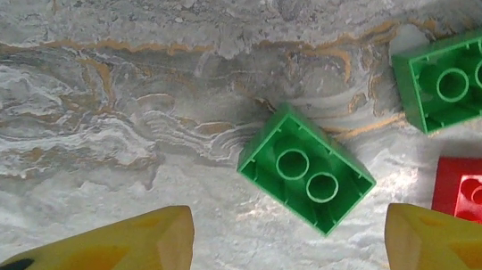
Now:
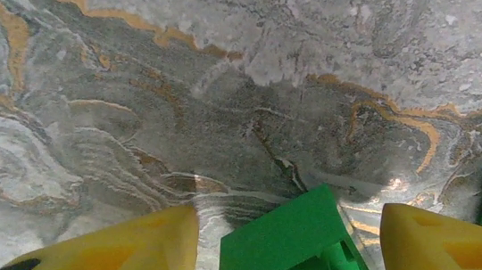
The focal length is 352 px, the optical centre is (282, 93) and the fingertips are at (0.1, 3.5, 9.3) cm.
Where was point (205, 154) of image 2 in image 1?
[214, 108]
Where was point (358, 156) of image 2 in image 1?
[302, 83]
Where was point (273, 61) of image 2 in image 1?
[231, 43]
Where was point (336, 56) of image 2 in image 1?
[264, 29]
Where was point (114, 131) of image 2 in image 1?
[163, 109]
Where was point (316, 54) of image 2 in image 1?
[252, 32]
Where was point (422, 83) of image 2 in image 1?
[321, 27]
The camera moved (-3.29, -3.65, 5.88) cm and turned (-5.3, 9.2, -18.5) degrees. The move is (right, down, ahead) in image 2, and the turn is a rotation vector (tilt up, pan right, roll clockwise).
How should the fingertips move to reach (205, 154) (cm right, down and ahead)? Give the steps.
Match in image 1: (214, 108)
Lens distortion: small
Without the rotation = (214, 108) rotated by (5.3, -9.2, 18.5) degrees = (158, 43)
Shift in y = 43 - 154 = -111 px
Pixels from centre = 43 - 93 = -50 px
Depth = (focal length * move down - pixels from centre * move ahead) / shift = (352 * (-3.65) - (-50) * 5.88) / (-111) = (-1284.8 - (-294)) / (-111) = -990.8 / (-111) = 8.9 cm
Right of the camera = (x - centre x) * depth / focal length = (205 - 282) * 8.9 / 352 = -1.9 cm
Down from the camera = (y - centre y) * depth / focal length = (154 - 93) * 8.9 / 352 = 1.5 cm
Offset = (right, down, depth) - fingertips = (-1.9, 1.5, 8.9) - (0.1, 3.5, 9.3) = (-2.0, -2.0, -0.4) cm
Would closing now pinch that exact spot? no
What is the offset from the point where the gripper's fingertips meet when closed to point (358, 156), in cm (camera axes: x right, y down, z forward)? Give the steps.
Match in image 1: (302, 83)
Lens distortion: small
Without the rotation = (302, 83) rotated by (5.3, -9.2, 18.5) degrees = (254, 48)
Shift in y = 48 - 156 = -108 px
Pixels from centre = 48 - 93 = -45 px
Depth = (focal length * move down - pixels from centre * move ahead) / shift = (352 * (-3.65) - (-45) * 5.88) / (-108) = (-1284.8 - (-264.6)) / (-108) = -1020.2 / (-108) = 9.4 cm
Right of the camera = (x - centre x) * depth / focal length = (358 - 282) * 9.4 / 352 = 2.0 cm
Down from the camera = (y - centre y) * depth / focal length = (156 - 93) * 9.4 / 352 = 1.7 cm
Offset = (right, down, depth) - fingertips = (2.0, 1.7, 9.4) - (0.1, 3.5, 9.3) = (1.9, -1.8, 0.1) cm
Would closing now pinch that exact spot? maybe
